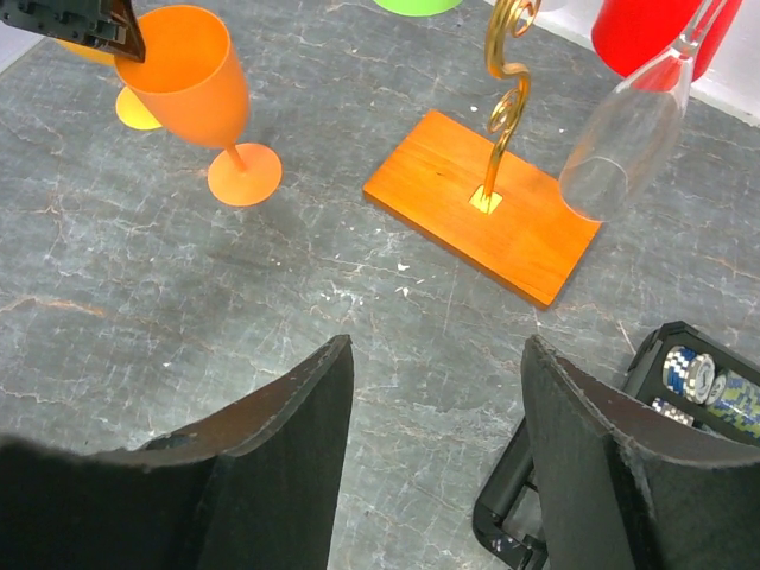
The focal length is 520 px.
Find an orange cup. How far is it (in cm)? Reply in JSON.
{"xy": [195, 68], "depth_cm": 41.0}
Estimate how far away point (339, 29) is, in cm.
60.1
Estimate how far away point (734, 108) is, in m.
0.576
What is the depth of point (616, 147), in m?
0.310
